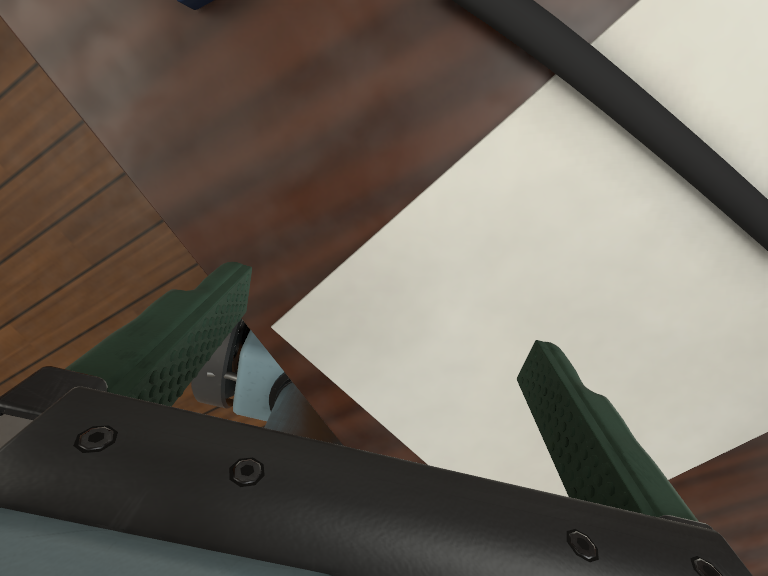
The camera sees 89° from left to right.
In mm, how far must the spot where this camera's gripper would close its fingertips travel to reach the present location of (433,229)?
99

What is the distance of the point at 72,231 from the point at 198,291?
1.236m

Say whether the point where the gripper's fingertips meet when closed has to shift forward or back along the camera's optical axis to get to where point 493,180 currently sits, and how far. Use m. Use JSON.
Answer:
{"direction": "forward", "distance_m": 0.069}

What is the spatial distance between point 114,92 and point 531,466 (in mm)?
372

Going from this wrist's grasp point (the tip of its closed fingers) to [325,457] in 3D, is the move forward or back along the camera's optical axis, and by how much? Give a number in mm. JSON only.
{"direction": "back", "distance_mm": 92}

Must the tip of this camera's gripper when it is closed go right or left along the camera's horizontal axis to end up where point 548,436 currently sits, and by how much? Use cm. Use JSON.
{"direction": "right", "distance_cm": 5.1}

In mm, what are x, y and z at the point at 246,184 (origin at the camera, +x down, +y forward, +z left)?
(-61, 229, 81)

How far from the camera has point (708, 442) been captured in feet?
0.951

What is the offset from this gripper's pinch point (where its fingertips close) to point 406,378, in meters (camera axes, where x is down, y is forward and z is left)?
(0.050, 0.125, -0.013)

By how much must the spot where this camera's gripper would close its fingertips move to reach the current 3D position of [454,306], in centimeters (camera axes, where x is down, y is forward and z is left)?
(-0.3, 10.1, -4.3)

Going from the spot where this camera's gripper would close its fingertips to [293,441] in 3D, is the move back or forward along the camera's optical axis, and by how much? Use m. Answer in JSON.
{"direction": "back", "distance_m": 0.091}

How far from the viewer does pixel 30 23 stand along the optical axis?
20.0cm

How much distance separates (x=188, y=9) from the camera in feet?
0.640

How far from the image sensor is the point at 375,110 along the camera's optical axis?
0.210 metres

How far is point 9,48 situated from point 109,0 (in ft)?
3.513

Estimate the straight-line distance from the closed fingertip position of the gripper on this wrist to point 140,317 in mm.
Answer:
84

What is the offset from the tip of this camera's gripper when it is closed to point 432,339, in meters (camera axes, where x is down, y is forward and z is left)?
(0.020, 0.112, -0.030)

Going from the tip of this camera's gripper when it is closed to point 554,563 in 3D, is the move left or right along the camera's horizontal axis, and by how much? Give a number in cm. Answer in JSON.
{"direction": "right", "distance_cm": 2.1}

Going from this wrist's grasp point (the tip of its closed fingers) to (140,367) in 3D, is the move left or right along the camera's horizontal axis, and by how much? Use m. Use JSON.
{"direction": "left", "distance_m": 0.056}

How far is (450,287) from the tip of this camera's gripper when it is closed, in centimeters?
10.5
